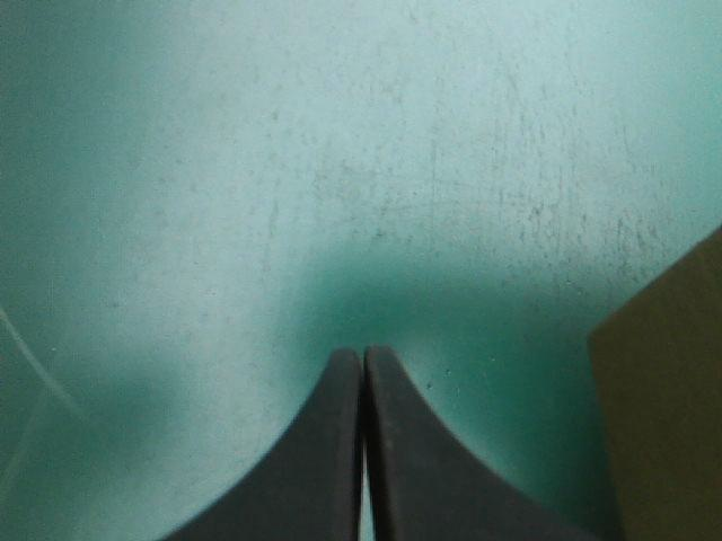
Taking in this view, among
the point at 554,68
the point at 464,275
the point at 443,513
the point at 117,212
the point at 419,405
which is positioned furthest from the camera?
the point at 554,68

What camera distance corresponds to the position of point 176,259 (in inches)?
9.54

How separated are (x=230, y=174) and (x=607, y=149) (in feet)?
0.87

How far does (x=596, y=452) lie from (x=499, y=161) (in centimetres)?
17.9

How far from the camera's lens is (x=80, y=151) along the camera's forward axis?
0.23m

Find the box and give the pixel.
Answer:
[666,395]

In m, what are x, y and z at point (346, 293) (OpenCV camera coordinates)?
(-0.005, 0.025, 0.276)

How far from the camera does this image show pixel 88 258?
8.94 inches

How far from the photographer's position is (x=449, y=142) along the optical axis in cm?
32.6

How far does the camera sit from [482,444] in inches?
11.53

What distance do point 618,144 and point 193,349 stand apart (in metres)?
0.32

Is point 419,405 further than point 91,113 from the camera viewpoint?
No

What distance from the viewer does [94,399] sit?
21.8cm

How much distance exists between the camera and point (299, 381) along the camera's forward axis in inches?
10.08

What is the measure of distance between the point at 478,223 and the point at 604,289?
0.10 m

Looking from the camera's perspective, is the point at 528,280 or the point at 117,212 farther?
the point at 528,280

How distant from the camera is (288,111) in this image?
28.2 cm

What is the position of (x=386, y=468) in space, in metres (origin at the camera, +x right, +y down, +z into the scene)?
(0.004, 0.030, 0.074)
